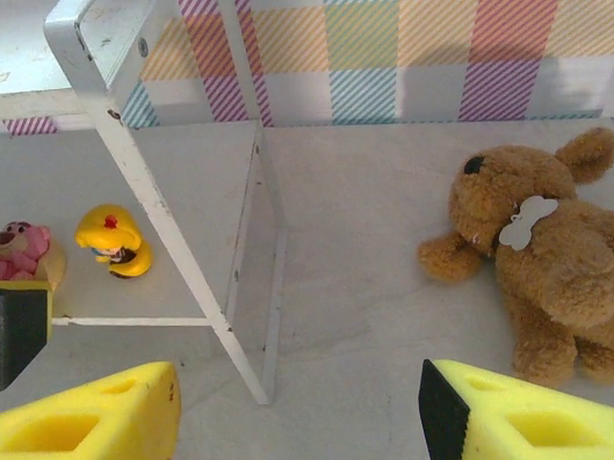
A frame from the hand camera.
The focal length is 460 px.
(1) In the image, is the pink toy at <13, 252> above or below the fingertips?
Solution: above
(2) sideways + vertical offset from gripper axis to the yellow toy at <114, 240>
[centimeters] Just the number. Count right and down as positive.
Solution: (-11.2, 6.7)
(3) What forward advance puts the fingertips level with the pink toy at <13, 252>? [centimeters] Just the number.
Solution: 19.2
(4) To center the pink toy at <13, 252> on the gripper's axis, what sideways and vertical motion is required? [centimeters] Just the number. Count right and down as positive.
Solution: (-18.9, 8.5)
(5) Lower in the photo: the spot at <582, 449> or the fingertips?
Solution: the spot at <582, 449>
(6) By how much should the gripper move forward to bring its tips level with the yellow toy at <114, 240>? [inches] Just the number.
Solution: 6.9
